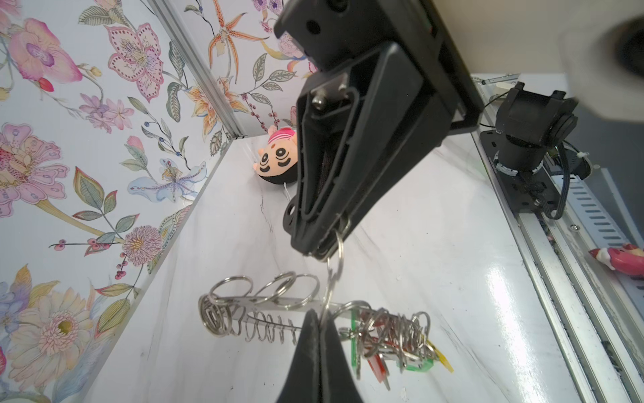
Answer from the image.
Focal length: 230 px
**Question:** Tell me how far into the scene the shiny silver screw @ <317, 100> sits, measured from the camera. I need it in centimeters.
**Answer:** Somewhere near 11.3 cm.

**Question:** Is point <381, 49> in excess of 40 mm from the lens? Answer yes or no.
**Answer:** Yes.

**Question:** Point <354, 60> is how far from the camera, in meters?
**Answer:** Approximately 0.092 m.

